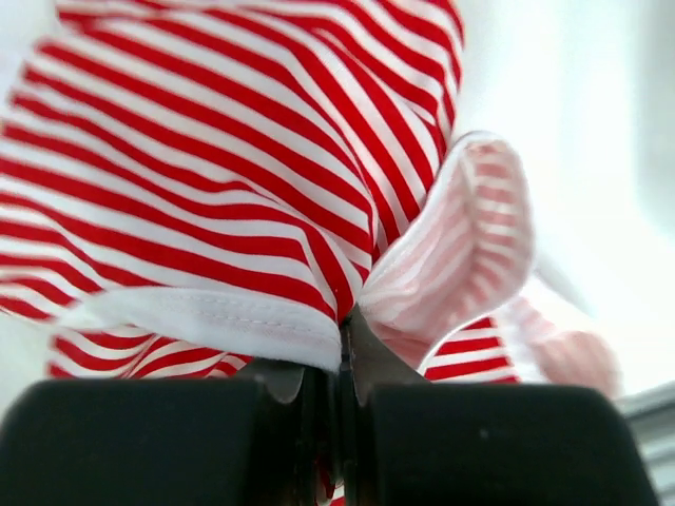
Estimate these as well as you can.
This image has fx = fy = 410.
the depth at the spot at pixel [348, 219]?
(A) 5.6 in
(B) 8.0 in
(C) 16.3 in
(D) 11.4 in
A

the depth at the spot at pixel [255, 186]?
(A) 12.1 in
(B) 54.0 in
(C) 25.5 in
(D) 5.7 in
D

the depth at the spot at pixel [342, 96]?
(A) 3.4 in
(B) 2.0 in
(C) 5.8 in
C

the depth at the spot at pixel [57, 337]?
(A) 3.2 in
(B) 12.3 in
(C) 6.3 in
C

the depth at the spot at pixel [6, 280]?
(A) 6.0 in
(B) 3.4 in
A

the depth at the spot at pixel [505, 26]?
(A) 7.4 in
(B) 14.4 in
A

